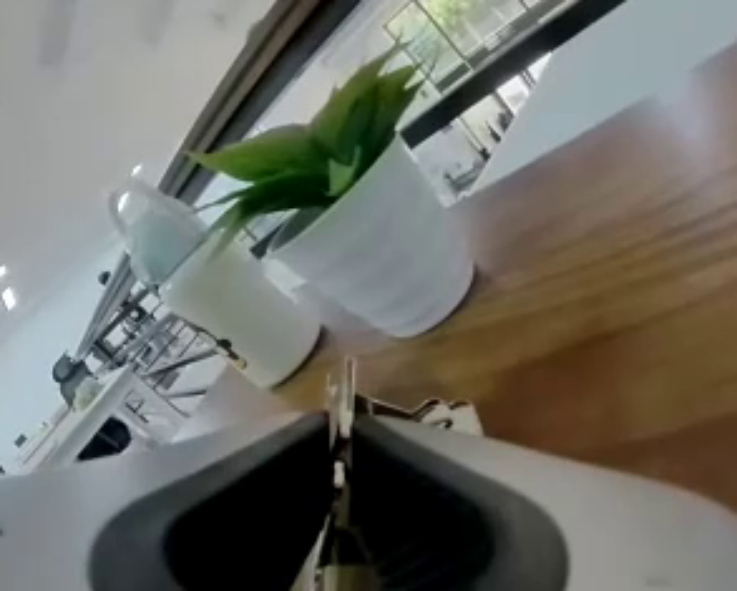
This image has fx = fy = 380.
quick q: the surface at <318, 41> farther from cam than the surface at <144, 215>?

Yes.

Which is closest to the camera between the surface at <587, 257> and the surface at <189, 3>?

The surface at <587, 257>.

Has the surface at <627, 127> got more than 20 inches of space between it and the camera?

No.

Work out how far the surface at <587, 257> is from the surface at <189, 3>. I need it in inches. A rough figure will do.

About 220 inches.

